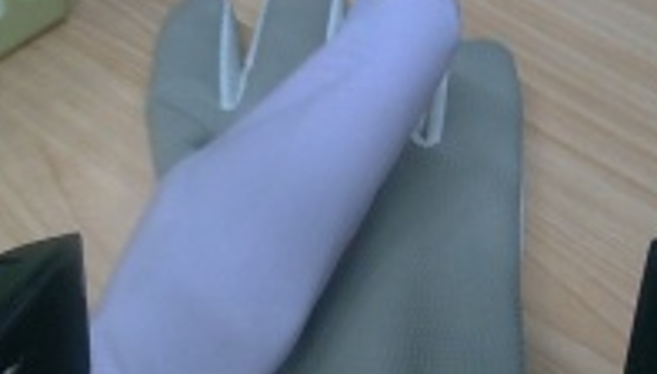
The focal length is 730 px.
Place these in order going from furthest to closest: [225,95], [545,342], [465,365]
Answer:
[225,95] → [545,342] → [465,365]

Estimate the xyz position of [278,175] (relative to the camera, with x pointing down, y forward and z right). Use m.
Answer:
(-0.002, 0.163, -0.012)

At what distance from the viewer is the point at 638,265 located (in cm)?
20.9

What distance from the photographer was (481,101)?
8.56 inches

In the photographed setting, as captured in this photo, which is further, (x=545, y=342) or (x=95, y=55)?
(x=95, y=55)

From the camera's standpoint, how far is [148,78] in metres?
0.252

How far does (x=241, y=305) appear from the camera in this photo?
152 mm

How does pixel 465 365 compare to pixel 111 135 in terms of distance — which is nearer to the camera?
pixel 465 365

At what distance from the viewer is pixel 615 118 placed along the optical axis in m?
0.246

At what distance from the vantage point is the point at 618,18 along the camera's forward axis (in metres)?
0.280

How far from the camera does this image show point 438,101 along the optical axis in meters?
0.214

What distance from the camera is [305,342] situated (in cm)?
16.0

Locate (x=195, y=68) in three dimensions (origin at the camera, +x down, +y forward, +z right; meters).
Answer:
(-0.037, 0.232, -0.043)

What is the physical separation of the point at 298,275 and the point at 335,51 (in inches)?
2.20

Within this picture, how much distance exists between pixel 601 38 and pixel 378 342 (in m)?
0.168

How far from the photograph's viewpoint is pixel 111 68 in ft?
0.836

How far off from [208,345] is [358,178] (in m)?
0.049

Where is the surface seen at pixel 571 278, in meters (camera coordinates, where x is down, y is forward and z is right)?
(0.026, 0.205, 0.068)

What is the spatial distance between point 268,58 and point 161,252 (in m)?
0.084

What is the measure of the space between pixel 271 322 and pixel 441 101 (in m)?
0.094

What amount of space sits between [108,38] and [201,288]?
0.143 metres

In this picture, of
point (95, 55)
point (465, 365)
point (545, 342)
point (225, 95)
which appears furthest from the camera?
point (95, 55)
